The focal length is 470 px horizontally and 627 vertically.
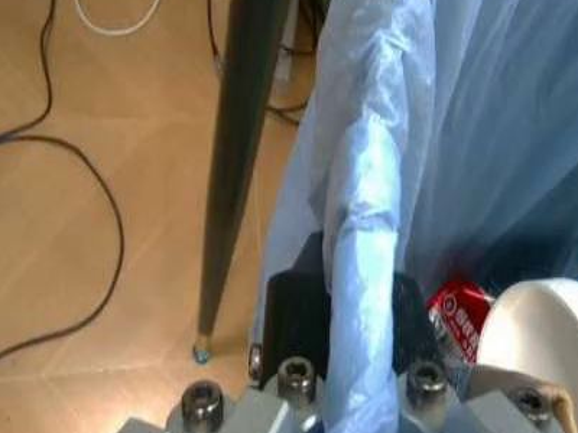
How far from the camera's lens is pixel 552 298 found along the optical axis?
16.2cm

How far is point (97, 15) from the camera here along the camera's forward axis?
99.8 cm

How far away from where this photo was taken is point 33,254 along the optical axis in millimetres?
808

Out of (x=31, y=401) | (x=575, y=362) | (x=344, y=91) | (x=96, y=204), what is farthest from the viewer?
(x=96, y=204)

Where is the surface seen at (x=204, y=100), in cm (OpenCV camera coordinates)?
(-16.7, -17.4, 97.3)

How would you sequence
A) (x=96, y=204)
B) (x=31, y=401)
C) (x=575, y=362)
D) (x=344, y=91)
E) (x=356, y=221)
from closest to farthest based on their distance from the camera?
(x=356, y=221) < (x=344, y=91) < (x=575, y=362) < (x=31, y=401) < (x=96, y=204)

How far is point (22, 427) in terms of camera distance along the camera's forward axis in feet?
2.351

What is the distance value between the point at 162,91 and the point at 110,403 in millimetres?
465

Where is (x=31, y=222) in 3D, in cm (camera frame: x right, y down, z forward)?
(-44.5, 0.9, 82.6)

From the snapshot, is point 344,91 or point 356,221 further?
point 344,91

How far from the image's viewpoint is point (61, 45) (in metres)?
0.958

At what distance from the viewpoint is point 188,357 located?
0.795 metres

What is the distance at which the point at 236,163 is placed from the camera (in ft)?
1.468

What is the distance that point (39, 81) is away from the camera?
0.921 meters

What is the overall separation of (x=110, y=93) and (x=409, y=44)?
3.005 feet

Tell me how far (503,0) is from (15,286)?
826 mm

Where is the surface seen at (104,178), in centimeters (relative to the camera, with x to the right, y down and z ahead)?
(-33.4, -5.1, 87.6)

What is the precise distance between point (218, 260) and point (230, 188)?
0.114m

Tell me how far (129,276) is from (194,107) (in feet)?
0.960

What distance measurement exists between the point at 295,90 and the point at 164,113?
0.893 feet

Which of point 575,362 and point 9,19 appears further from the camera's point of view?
point 9,19

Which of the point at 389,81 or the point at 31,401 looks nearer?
the point at 389,81

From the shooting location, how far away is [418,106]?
4.81 inches
